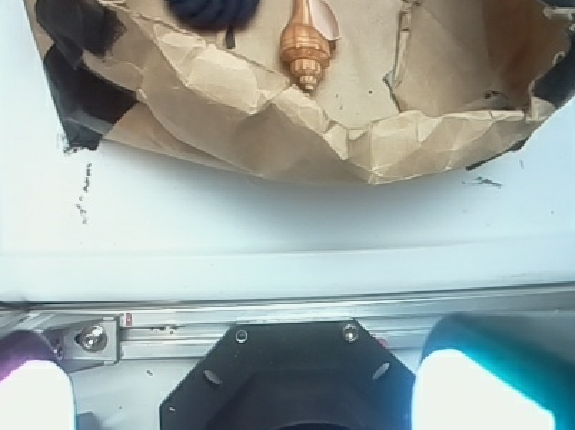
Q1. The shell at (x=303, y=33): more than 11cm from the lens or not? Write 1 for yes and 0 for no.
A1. 1

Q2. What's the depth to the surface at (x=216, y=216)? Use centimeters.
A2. roughly 27.4cm

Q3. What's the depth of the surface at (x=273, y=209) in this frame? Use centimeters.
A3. roughly 27.6cm

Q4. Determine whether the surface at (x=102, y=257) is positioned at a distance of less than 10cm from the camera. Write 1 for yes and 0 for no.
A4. 0

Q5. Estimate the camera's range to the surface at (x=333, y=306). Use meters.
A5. roughly 0.282m

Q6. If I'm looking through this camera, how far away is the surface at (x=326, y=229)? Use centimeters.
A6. roughly 27.9cm

